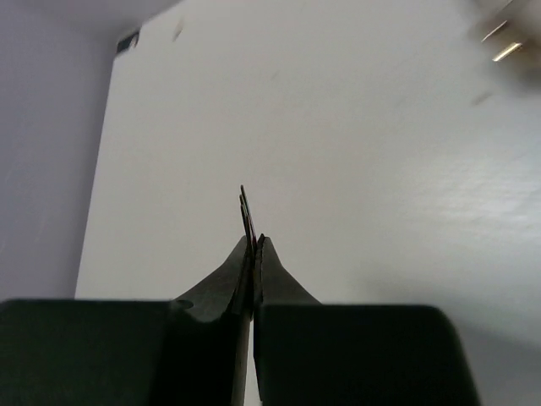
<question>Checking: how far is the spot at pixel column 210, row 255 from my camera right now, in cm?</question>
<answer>40.2 centimeters.</answer>
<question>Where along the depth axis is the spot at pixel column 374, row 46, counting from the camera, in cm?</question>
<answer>Roughly 28.4 centimeters from the viewpoint.</answer>
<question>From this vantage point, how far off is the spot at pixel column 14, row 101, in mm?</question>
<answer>Roughly 637 millimeters from the viewpoint.</answer>
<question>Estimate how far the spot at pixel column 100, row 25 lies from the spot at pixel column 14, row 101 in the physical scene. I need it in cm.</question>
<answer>About 22.3 centimeters.</answer>
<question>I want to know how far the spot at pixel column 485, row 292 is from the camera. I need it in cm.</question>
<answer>I'd say 20.7 centimeters.</answer>
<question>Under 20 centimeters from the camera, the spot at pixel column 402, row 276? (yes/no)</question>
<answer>no</answer>
